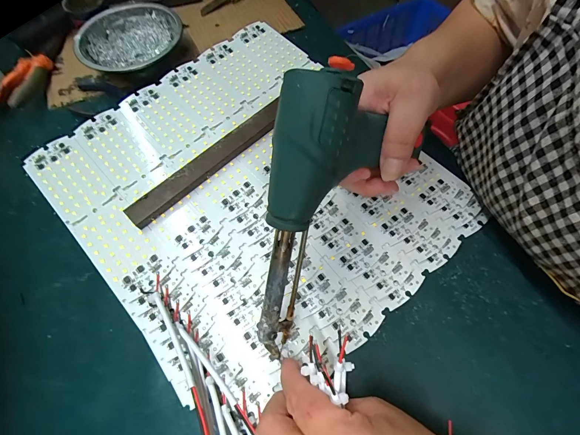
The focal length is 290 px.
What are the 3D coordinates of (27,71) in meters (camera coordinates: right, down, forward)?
(-0.329, -0.183, 0.367)

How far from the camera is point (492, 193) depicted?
0.234 meters

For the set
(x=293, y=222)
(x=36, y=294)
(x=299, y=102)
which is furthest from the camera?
(x=36, y=294)

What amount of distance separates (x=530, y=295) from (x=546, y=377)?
61mm

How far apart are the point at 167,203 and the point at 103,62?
253 mm

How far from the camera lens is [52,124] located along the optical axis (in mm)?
354

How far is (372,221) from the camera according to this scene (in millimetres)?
267

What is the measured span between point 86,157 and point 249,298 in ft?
0.671

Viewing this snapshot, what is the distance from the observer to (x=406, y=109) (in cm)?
18.5

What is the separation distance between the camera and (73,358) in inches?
9.35

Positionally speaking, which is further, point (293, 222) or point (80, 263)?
point (80, 263)

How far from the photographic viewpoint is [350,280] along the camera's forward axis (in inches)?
9.69

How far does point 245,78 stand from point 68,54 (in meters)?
0.266

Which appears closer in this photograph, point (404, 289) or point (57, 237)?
point (404, 289)

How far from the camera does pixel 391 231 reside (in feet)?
0.862

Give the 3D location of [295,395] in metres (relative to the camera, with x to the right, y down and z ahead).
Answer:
(0.003, 0.105, 0.172)

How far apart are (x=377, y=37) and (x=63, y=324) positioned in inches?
57.23

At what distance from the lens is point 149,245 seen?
0.803 feet

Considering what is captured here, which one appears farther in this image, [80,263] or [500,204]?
[80,263]

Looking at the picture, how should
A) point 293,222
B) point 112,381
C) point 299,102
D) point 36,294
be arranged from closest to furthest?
point 299,102
point 293,222
point 112,381
point 36,294

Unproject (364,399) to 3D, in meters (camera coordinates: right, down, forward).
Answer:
(0.046, 0.114, 0.183)

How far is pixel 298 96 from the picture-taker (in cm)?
14.6

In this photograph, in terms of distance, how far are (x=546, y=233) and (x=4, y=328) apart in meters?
0.424
